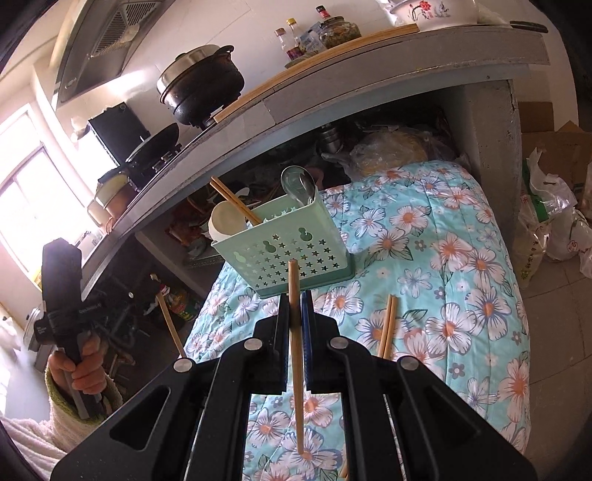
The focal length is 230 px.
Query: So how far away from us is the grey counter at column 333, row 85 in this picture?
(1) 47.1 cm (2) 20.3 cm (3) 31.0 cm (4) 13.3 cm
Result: 3
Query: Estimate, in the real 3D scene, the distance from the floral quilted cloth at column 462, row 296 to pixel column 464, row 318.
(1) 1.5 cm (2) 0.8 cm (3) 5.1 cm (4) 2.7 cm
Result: 4
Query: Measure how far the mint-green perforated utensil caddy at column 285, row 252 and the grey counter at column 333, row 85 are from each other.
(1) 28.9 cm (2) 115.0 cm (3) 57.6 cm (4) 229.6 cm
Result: 1
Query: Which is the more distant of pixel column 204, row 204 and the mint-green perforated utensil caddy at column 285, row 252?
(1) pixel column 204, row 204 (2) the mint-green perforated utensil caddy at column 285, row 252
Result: 1
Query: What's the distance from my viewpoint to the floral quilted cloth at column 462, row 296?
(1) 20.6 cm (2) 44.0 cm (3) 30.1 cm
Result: 1
